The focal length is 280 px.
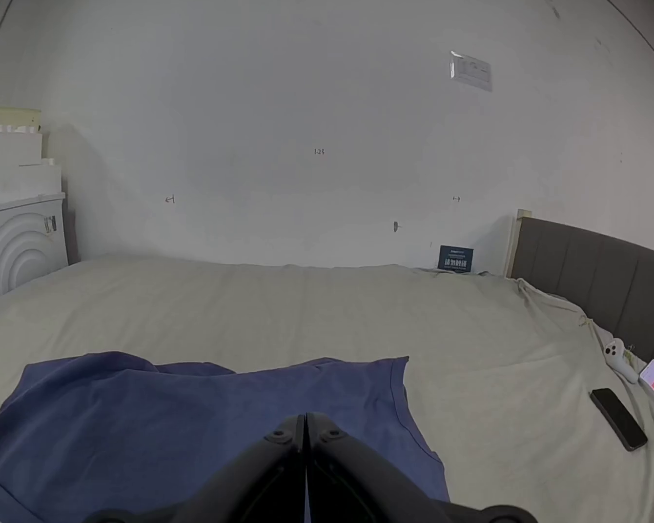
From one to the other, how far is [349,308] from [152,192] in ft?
3.305

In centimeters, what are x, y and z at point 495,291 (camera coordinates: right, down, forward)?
(59.1, 8.9, 86.0)

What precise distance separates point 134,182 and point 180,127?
326mm

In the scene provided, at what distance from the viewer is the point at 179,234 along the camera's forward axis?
110.5 cm

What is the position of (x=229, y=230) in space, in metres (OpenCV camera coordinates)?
(-0.404, -0.136, 1.113)

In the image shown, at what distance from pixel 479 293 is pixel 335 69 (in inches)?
40.14

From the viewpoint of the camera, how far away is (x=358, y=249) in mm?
1160

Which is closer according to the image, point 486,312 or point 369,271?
point 486,312

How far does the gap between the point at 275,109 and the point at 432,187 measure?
2.366 ft

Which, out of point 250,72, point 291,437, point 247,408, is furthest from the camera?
point 250,72

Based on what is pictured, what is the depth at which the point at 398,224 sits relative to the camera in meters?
1.145

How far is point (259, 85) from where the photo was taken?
0.985 metres

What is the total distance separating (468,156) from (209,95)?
113.0 centimetres

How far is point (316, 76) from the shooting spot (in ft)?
3.246

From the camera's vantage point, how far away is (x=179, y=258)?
1117 mm

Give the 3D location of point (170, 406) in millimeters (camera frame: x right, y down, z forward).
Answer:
(-203, 184, 287)

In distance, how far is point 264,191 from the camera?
108.7cm

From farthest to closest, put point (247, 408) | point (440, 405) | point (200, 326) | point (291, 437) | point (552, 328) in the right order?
point (552, 328)
point (200, 326)
point (440, 405)
point (247, 408)
point (291, 437)

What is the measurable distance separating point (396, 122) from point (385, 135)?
0.245ft

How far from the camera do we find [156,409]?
0.276m

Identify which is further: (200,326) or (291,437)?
(200,326)

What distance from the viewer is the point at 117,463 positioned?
18.8cm

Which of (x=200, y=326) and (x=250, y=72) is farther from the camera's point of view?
(x=250, y=72)
